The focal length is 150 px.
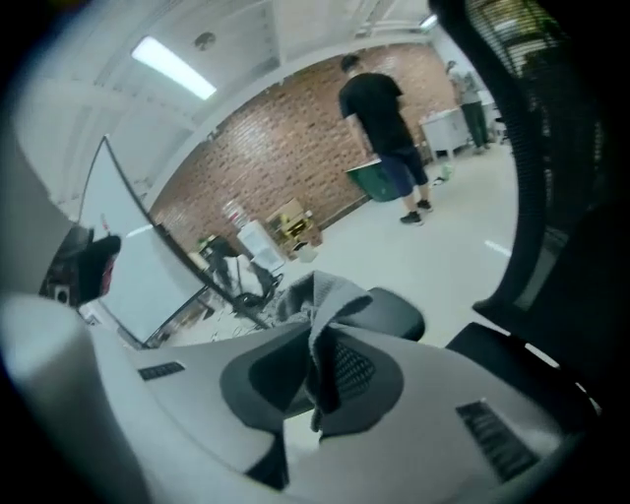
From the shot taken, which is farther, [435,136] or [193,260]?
[435,136]

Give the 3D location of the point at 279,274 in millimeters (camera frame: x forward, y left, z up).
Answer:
(2263, 566, -390)

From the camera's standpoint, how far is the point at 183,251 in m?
0.482

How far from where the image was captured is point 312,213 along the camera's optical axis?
244.0 centimetres

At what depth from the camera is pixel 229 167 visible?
79.01 inches

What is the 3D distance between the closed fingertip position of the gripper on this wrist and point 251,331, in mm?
1826

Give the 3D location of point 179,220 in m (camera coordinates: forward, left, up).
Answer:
(2.252, 2.618, 0.545)

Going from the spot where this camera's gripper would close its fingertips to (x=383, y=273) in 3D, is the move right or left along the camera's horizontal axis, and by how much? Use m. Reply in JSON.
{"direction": "right", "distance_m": 0.555}

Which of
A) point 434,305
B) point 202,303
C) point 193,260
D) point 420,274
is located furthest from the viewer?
point 202,303

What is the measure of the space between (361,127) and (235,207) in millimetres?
1949

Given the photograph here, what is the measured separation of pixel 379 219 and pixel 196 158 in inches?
118.76

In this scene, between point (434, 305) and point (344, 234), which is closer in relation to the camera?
point (434, 305)

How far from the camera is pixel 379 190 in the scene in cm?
189.7

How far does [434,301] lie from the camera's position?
0.710 metres

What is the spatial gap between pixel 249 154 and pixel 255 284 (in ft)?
6.402

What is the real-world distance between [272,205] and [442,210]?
7.548 feet

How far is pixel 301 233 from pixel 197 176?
2.078m

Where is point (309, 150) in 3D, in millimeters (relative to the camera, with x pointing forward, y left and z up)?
(2011, 87, 1506)

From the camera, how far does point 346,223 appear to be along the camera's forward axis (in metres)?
2.216

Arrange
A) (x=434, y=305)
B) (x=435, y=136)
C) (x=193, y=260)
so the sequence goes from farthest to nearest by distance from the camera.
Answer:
(x=435, y=136) > (x=434, y=305) > (x=193, y=260)

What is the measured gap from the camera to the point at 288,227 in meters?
2.094

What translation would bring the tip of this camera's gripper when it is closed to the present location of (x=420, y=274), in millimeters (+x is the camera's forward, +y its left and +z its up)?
(795, -743, -121)

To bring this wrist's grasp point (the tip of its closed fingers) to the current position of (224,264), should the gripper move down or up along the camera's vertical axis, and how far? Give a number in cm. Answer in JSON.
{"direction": "down", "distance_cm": 9.4}

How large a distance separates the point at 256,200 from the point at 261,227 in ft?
1.521

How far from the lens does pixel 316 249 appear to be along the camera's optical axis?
215.0 centimetres

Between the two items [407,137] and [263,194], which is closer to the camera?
[407,137]

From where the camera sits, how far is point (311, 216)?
2460mm
